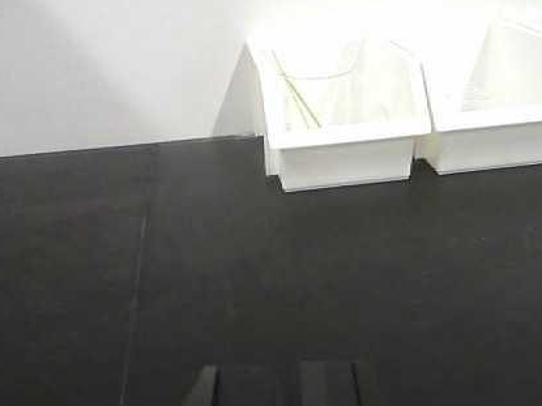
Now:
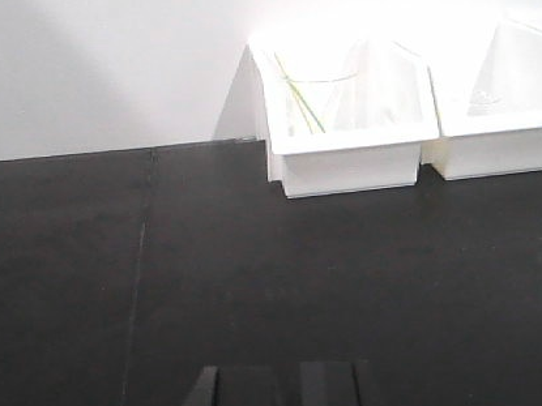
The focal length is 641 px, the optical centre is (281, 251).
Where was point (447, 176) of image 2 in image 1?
[439, 171]
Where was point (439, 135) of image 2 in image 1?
[431, 130]
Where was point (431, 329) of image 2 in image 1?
[421, 315]
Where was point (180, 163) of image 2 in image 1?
[180, 159]
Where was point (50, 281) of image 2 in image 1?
[54, 271]
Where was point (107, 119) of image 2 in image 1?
[108, 116]
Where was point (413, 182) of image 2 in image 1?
[406, 176]
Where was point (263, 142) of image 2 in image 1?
[261, 138]
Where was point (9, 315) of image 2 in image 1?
[15, 303]
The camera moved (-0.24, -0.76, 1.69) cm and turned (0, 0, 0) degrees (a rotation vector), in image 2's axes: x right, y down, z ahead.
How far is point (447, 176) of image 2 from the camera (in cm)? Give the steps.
Same point in image 1: (439, 171)
Lens distortion: small
With the camera's turn undone = (439, 171) rotated by (0, 0, 0) degrees = (439, 171)
Shift in x = 439 - 447 = -8 px, too small to triangulate
Depth ≈ 64.0 cm
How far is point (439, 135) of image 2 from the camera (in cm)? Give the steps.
Same point in image 1: (431, 130)
Lens distortion: small
With the camera's turn undone = (431, 130) rotated by (0, 0, 0) degrees = (431, 130)
Shift in x = 431 - 439 = -8 px, too small to triangulate
Depth ≈ 60.3 cm
